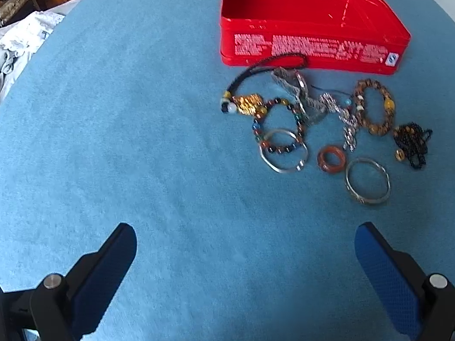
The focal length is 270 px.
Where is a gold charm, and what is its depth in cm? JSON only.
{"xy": [248, 104], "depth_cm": 27.6}
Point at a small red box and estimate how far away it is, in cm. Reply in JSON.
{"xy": [320, 12], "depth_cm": 40.6}
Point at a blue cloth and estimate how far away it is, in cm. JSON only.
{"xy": [245, 284], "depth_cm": 18.6}
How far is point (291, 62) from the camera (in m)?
0.312
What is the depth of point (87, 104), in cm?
28.1
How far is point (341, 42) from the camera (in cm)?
28.3
